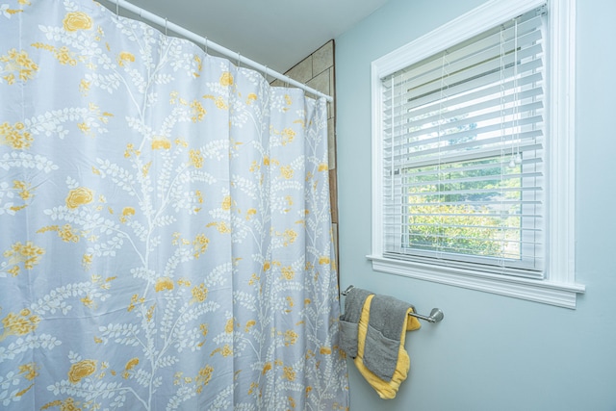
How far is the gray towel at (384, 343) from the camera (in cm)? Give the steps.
Opposite edges: (394, 297), (372, 373)
Real size ≈ 35.2 cm
Apparent size = sqrt((394 - 372)^2 + (373 - 297)^2) = 79 px
Focal length ≈ 250 px
Distance = focal length * real size / apparent size = 250 * 35.2 / 79 = 111.4 cm
